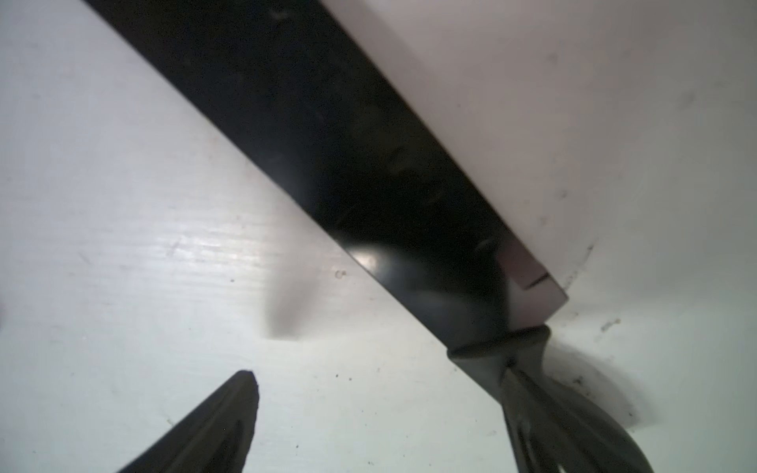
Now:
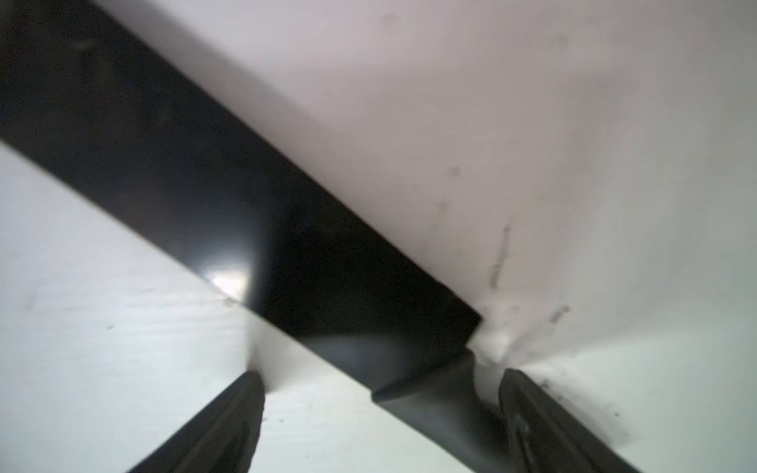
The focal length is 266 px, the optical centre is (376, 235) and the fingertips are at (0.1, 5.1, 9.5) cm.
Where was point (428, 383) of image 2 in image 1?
[503, 349]
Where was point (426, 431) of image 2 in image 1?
[492, 391]
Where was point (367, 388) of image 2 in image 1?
[444, 346]
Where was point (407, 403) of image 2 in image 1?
[480, 364]
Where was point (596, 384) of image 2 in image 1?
[635, 366]
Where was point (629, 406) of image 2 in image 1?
[657, 391]
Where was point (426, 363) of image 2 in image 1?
[507, 331]
